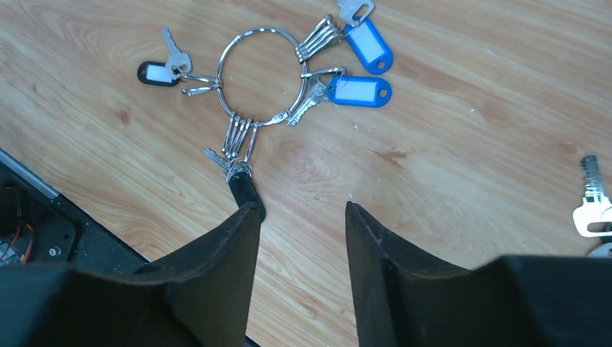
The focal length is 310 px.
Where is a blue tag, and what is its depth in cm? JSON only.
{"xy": [353, 90], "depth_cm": 23.6}
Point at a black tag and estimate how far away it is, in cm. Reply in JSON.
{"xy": [245, 193], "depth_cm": 26.7}
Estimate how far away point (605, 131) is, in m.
0.196
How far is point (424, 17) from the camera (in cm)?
22.3
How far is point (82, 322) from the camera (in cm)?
3.4
